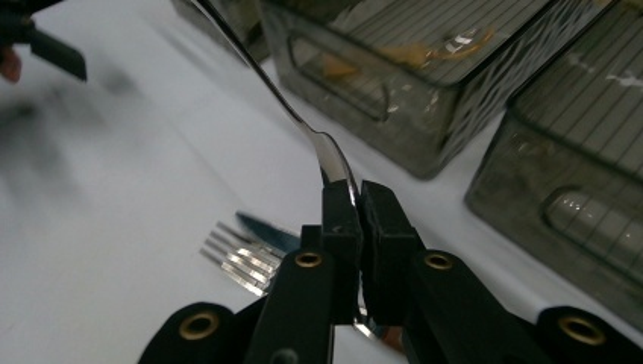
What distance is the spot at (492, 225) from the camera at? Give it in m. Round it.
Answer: 0.18 metres
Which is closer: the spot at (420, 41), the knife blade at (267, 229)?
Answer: the knife blade at (267, 229)
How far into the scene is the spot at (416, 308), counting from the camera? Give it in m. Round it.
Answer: 0.07 metres
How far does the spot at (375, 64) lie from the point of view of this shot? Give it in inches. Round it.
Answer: 6 inches
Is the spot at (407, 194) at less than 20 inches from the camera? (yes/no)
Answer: yes
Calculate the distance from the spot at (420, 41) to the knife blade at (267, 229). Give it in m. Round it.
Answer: 0.20 metres
